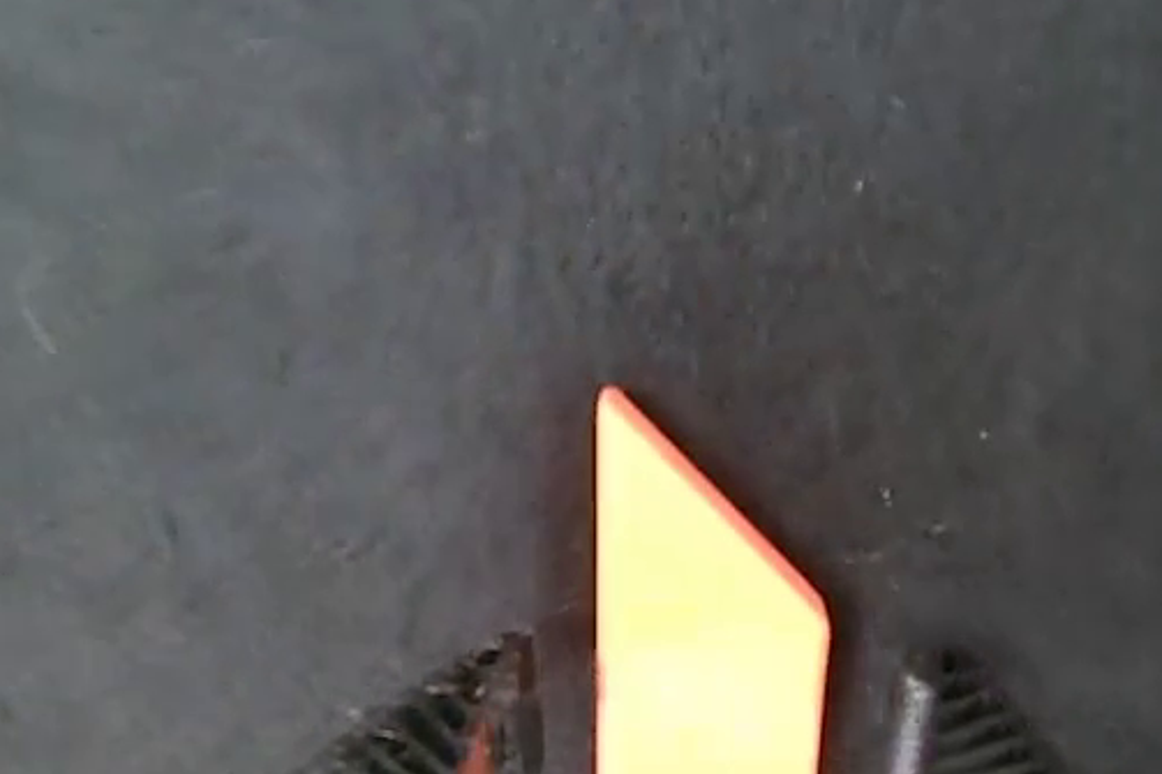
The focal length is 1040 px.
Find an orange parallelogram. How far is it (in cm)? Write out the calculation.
Location: (712, 631)
Endpoints: (599, 679), (823, 679)
Apparent size = 823 - 599 = 224 px
Real size ~ 2.7 cm
Distance from the camera = focal length * real size / apparent size = 1040 * 2.7 / 224 = 12.5 cm
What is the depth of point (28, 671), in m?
0.134
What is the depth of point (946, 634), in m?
0.123
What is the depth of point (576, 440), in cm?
11.8
